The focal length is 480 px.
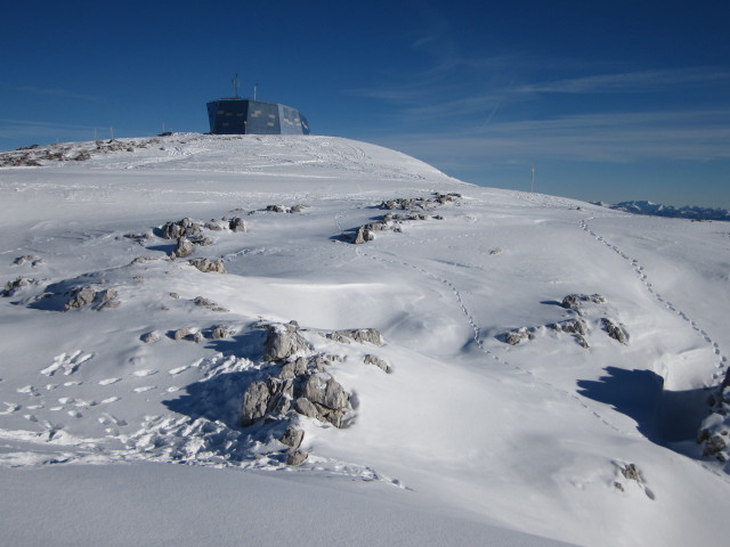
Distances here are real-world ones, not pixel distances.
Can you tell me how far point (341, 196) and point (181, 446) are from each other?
1968 centimetres

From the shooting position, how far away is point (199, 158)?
3481 cm

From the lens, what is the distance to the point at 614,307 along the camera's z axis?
1349 centimetres

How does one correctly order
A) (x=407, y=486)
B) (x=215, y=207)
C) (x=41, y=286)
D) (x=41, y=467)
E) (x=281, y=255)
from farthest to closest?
(x=215, y=207)
(x=281, y=255)
(x=41, y=286)
(x=407, y=486)
(x=41, y=467)

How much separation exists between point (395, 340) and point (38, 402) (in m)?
7.42

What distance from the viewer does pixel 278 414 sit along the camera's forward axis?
23.6 ft

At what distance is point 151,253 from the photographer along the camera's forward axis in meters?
16.3

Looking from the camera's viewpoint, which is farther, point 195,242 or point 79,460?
point 195,242

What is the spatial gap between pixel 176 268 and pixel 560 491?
1010 cm

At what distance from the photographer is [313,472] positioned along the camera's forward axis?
237 inches

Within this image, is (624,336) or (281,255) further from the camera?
(281,255)

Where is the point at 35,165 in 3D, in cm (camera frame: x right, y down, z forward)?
(-1963, -643, 2859)

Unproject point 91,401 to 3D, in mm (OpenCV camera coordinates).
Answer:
(-4209, 1977, 7383)

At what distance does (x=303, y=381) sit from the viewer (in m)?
7.66

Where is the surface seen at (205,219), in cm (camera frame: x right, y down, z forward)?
(-667, -227, 2008)

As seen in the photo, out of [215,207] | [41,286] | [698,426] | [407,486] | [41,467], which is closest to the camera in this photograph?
[41,467]

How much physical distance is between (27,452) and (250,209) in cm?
1705

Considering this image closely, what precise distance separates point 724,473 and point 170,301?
11.1 m

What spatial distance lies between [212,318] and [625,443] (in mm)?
8120

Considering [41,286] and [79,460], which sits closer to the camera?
[79,460]

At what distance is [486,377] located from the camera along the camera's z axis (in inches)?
397

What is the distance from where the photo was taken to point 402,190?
26.9 m

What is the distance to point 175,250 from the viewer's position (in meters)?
16.2
